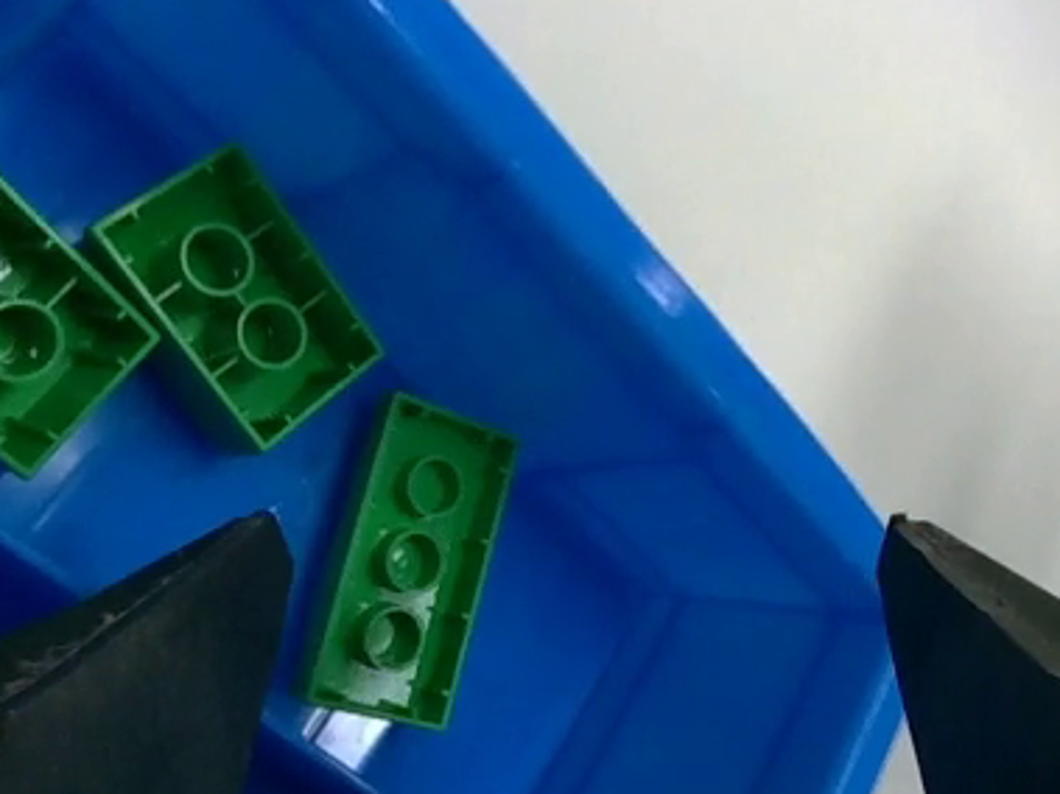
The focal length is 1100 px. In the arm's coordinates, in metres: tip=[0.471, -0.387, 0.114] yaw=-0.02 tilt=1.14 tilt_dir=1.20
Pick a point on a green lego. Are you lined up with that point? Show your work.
Green lego: at (211, 253)
Spot straight below the gripper: (342, 554)
Gap right in the picture ≈ -0.031 m
Gap up in the picture ≈ 0.052 m
Picture right, in the arm's axes = (cos(yaw), sin(yaw)) = (cos(-0.02), sin(-0.02)) = (1.000, -0.020)
Picture up, in the arm's axes = (-sin(yaw), cos(yaw)) = (0.020, 1.000)
Move = gap right × picture right + gap up × picture up = -0.031 × (1.000, -0.020) + 0.052 × (0.020, 1.000) = (-0.030, 0.053) m
Goal = tip + move = (0.471, -0.387) + (-0.030, 0.053) = (0.441, -0.334) m
Distance to move = √((-0.030)² + 0.053²) = 0.061 m
Lined up (within 0.02 m)? 0.061 ≥ 0.02, so no
